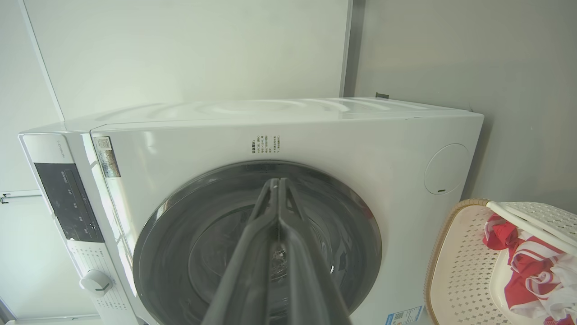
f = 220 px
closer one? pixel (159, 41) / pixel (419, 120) pixel (419, 120)
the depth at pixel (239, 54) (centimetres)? 84.8
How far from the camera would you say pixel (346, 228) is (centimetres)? 43.0
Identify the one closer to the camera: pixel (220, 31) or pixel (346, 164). pixel (346, 164)
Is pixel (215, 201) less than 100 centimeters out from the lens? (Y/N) Y
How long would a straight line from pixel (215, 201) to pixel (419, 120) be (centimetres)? 40.0
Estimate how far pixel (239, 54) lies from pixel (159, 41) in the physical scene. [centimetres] 28.8
